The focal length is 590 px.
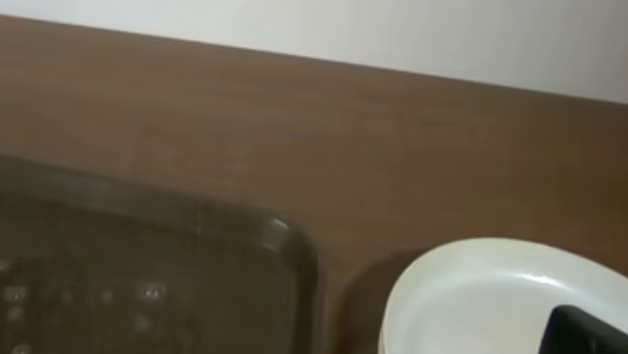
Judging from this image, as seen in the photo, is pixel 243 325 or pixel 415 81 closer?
pixel 243 325

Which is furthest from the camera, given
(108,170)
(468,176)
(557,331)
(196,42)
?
(196,42)

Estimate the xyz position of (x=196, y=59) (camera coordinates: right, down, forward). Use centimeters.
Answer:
(-11.5, -11.5, 56.2)

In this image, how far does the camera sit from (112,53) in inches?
21.33

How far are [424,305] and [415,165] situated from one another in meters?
0.166

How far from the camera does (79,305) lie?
29.8cm

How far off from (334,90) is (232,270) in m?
0.267

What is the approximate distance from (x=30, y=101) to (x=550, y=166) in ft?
1.405

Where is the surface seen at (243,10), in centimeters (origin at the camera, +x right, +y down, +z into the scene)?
(-7.1, -16.9, 58.4)

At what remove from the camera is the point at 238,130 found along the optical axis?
469 mm

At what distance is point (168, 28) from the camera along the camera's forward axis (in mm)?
593

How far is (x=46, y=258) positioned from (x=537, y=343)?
26.9 cm

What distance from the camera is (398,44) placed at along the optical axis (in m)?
0.612

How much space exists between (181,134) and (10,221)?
149 mm

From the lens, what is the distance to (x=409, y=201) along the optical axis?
43.2cm

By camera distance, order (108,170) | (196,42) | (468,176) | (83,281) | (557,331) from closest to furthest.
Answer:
(557,331), (83,281), (108,170), (468,176), (196,42)

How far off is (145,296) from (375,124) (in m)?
0.271

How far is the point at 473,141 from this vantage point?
20.68 inches

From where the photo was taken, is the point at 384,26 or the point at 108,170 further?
the point at 384,26

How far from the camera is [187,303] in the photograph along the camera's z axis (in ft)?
1.029

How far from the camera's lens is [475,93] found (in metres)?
0.608

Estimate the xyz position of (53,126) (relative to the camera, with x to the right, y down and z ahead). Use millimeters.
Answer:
(-195, -37, 426)

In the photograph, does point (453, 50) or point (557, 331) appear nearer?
point (557, 331)
